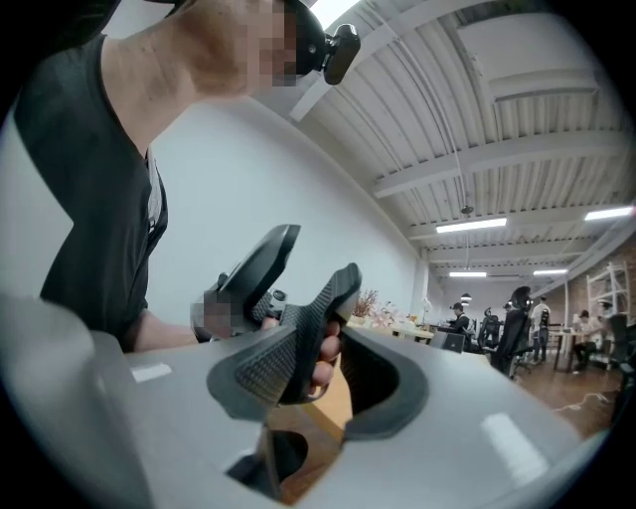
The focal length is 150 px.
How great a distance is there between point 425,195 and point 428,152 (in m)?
0.956

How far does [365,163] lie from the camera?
218.7 centimetres

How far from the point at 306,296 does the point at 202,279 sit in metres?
1.045

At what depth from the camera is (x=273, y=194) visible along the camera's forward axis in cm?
136.2

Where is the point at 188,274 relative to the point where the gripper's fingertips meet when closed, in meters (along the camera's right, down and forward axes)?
(-1.037, 0.111, 0.849)

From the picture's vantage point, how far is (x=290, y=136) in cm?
141.1

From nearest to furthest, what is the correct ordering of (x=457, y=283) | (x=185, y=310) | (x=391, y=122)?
(x=185, y=310), (x=391, y=122), (x=457, y=283)

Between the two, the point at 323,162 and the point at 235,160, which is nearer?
the point at 235,160

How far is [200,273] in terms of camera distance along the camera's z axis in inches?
40.00

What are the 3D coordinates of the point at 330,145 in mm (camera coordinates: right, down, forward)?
(135, -1442, 1735)

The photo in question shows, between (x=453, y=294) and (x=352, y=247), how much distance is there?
4.893 metres

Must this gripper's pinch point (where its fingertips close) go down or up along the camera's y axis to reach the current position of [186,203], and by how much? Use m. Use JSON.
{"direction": "up", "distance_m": 0.457}

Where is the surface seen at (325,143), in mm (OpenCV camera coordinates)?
(68, -1435, 1687)

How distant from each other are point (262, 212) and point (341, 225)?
0.996m

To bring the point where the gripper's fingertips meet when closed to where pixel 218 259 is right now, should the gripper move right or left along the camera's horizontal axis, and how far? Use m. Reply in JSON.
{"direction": "left", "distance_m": 0.838}

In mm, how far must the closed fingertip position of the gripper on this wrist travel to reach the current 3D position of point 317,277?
1619

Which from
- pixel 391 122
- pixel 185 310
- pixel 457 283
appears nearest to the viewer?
pixel 185 310

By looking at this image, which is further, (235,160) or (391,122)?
(391,122)

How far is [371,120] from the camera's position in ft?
4.858

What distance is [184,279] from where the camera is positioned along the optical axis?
3.072 feet

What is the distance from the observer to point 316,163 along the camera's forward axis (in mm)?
1631

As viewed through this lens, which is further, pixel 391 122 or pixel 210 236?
pixel 391 122

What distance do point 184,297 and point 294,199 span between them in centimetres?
135.8

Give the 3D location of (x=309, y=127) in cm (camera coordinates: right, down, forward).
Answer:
(-13.2, -156.7, 153.1)

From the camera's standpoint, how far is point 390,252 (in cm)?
265.2

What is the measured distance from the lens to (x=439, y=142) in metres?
1.358

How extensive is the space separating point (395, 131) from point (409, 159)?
20.30 inches
